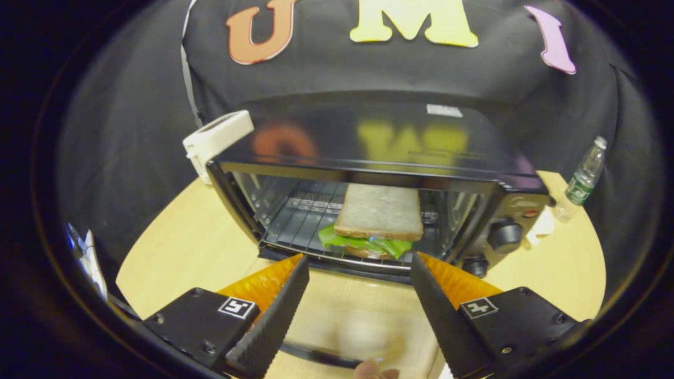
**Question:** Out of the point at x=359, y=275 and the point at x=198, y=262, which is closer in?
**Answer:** the point at x=359, y=275

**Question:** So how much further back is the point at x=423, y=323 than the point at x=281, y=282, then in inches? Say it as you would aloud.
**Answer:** three inches

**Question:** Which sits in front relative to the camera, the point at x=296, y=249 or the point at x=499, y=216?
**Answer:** the point at x=499, y=216

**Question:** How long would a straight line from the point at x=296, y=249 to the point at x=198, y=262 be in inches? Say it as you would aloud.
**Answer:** nine inches

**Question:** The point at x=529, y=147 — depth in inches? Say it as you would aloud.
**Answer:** sixteen inches

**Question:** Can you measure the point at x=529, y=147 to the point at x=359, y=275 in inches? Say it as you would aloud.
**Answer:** twenty-six inches

